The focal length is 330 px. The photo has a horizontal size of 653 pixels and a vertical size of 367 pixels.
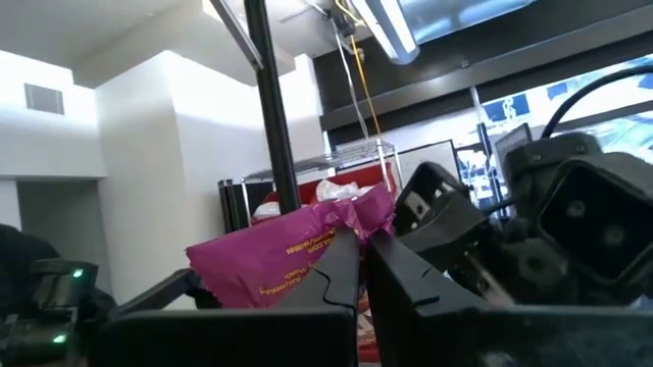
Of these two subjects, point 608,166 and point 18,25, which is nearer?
point 608,166

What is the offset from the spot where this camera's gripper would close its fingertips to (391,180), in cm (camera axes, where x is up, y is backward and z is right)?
(4.4, -246.9, 44.2)

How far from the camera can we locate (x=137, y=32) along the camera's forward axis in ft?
9.311

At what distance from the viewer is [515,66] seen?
3.201m

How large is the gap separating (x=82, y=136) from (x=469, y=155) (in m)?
3.639

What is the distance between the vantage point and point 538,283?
164mm

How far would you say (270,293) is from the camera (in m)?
0.105

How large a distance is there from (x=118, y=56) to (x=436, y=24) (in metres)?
2.873

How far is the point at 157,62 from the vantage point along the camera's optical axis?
282.2 cm

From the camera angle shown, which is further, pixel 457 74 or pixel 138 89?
pixel 457 74

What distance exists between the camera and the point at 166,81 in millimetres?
2785

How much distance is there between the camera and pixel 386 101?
12.108 ft

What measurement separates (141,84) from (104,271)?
172.4cm

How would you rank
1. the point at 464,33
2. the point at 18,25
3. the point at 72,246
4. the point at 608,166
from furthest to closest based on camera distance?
the point at 464,33 → the point at 72,246 → the point at 18,25 → the point at 608,166

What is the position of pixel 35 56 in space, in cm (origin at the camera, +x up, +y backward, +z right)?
(108.0, -277.8, -252.2)

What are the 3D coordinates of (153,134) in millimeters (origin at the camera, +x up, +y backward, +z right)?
(433, -2838, -1547)

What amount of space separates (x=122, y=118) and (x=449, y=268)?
347.2 centimetres

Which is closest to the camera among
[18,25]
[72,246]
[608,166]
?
[608,166]

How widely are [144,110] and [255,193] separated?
120.1 centimetres

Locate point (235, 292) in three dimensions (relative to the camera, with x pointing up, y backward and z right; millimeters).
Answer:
(-35, -107, -32)

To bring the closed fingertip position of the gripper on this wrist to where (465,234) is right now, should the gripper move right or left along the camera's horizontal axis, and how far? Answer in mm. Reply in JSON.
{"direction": "right", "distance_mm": 58}

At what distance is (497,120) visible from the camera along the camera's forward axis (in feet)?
10.992

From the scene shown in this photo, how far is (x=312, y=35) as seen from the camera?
3.621m

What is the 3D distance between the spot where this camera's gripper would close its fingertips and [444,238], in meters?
0.076

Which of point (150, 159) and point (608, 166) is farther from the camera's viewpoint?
point (150, 159)

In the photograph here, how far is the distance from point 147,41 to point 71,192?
149.9 centimetres

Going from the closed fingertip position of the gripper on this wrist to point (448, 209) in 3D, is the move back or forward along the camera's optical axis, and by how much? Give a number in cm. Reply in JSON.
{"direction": "forward", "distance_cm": 7.1}
